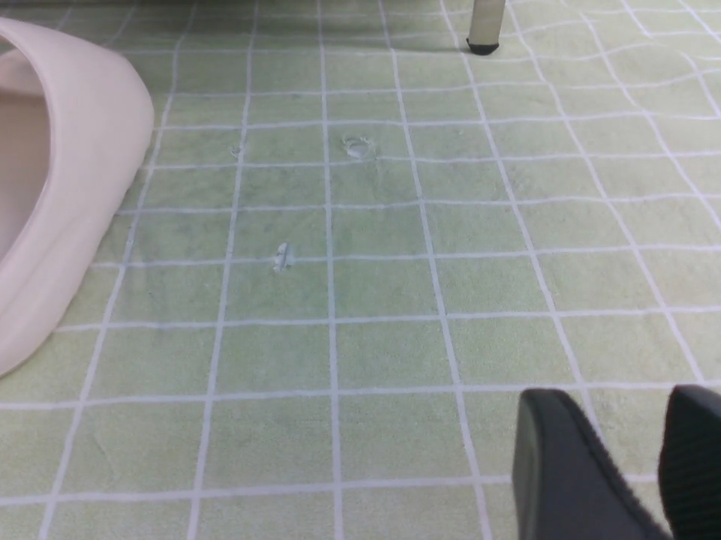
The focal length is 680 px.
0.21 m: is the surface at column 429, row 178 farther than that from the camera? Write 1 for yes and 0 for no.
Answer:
1
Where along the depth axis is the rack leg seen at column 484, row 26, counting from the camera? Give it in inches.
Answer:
Its depth is about 18.6 in.
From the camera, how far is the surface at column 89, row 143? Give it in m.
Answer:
That's 0.326 m.
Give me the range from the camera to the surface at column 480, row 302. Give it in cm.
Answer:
It's about 30.8 cm away.
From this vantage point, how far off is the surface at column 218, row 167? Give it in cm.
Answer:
Depth: 38.4 cm.
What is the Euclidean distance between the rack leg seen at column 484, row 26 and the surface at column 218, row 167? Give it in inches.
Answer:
Best guess: 8.5 in.
